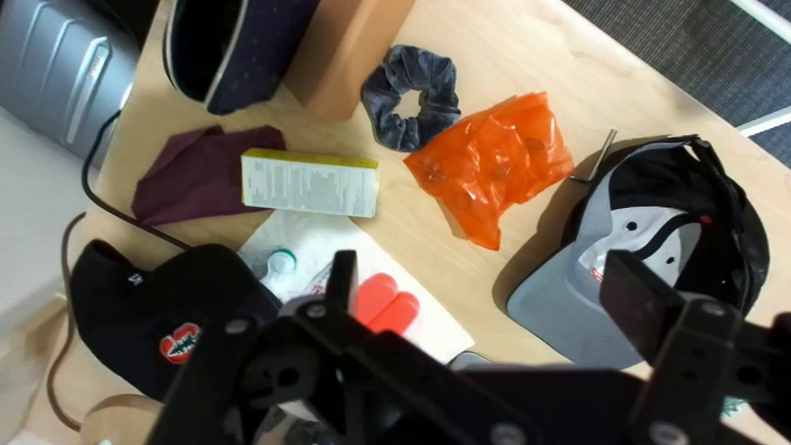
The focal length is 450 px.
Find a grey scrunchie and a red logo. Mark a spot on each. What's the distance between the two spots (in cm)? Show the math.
Grey scrunchie: at (411, 99), depth ≈ 43.7 cm
Red logo: at (174, 345), depth ≈ 49.4 cm
Offset in the image plane ≈ 35.9 cm
Depth offset = 49.4 - 43.7 = 5.7 cm
Distance = √(offset in the image plane² + depth offset²) = √(35.9² + 5.7²) = 36.3 cm
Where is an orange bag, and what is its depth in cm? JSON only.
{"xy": [494, 163], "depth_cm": 42.7}
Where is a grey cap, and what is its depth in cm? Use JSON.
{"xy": [568, 312], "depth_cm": 49.9}
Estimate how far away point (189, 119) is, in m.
0.464
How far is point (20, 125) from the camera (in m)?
1.123
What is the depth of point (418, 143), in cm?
44.1
